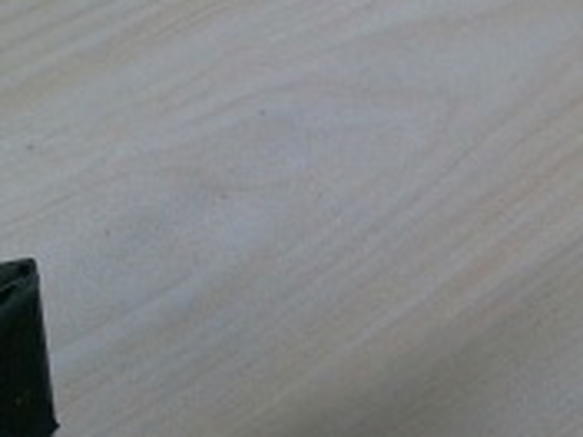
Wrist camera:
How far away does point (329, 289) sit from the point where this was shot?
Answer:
It's roughly 15.1 cm from the lens.
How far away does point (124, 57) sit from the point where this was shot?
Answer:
It's roughly 17.1 cm from the lens.
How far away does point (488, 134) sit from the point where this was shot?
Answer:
It's roughly 16.3 cm from the lens.
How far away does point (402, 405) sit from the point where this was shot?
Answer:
It's roughly 14.3 cm from the lens.
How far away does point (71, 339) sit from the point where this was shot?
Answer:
It's roughly 14.9 cm from the lens.
